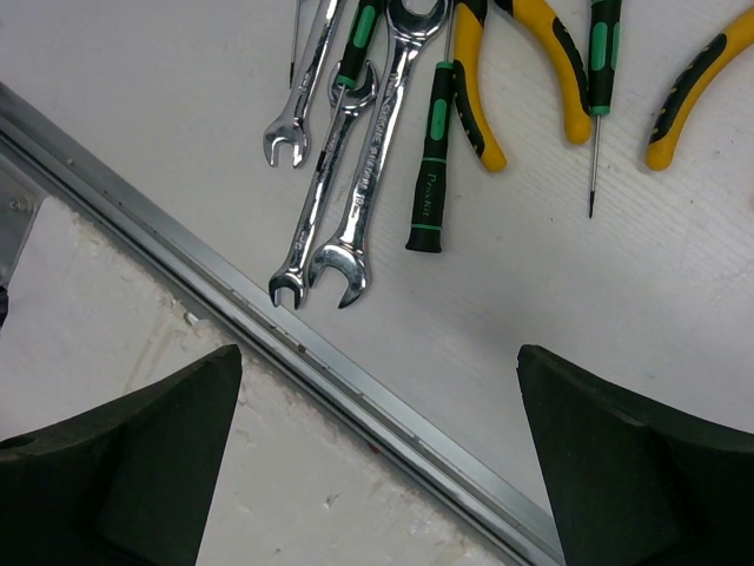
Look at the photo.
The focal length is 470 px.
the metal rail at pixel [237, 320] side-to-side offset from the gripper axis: 0.09 m left
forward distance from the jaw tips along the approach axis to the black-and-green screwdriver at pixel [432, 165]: 0.12 m
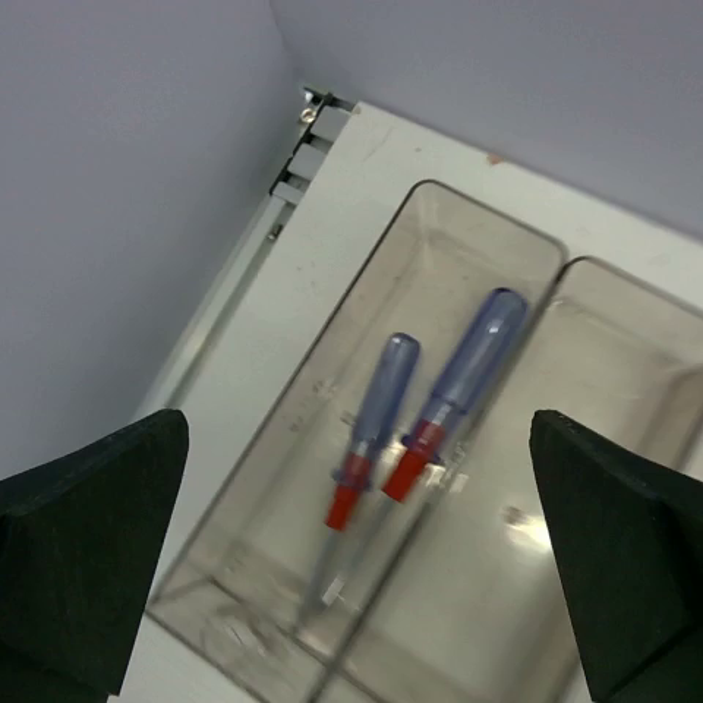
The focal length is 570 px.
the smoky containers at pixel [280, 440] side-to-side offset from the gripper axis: 0.04 m left
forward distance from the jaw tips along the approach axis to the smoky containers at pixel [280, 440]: 0.07 m
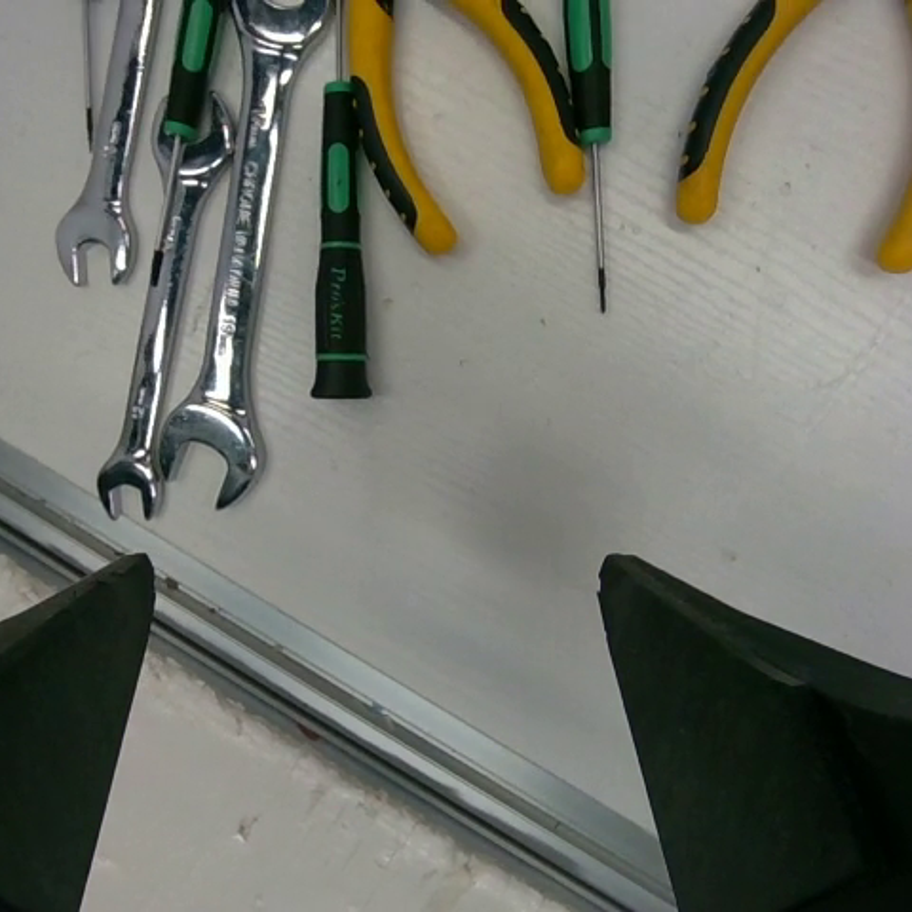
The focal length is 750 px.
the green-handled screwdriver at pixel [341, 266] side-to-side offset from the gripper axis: 0.01 m left
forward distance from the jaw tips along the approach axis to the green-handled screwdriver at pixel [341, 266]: 0.12 m
